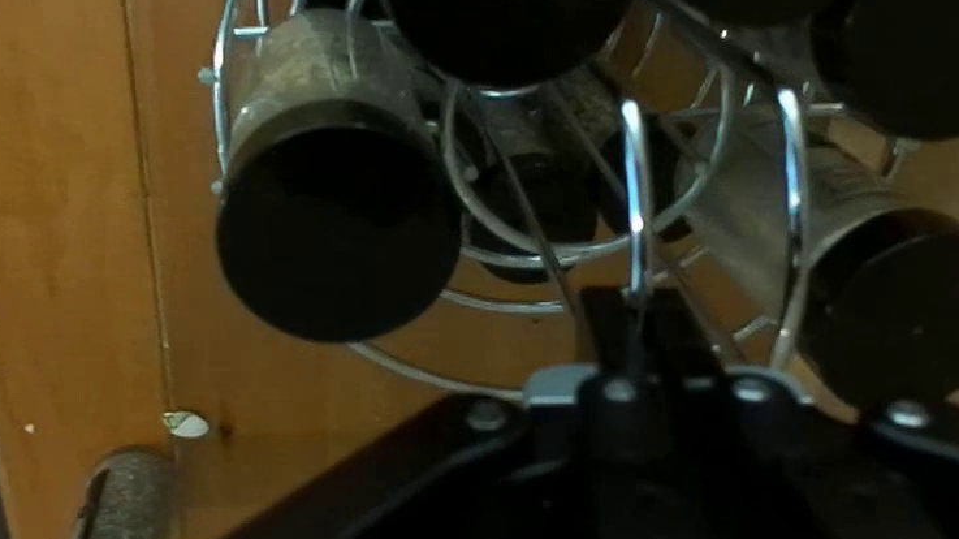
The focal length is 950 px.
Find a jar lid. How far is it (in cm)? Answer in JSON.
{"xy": [340, 210], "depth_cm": 16.4}
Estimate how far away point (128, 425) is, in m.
0.440
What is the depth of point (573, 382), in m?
0.138
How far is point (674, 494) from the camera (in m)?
0.097
